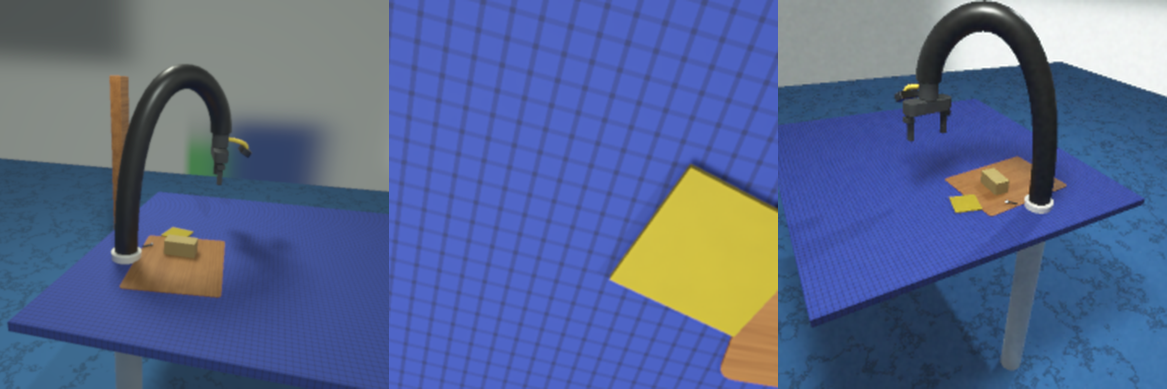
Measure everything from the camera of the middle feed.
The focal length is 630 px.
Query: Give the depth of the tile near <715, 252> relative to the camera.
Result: About 34.6 centimeters from the camera.
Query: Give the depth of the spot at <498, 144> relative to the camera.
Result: About 33.0 centimeters from the camera.
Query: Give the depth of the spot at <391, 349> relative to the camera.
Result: About 42.0 centimeters from the camera.
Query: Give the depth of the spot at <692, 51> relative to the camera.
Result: About 29.5 centimeters from the camera.
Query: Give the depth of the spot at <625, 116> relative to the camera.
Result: About 31.6 centimeters from the camera.
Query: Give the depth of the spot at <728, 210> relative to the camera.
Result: About 33.1 centimeters from the camera.
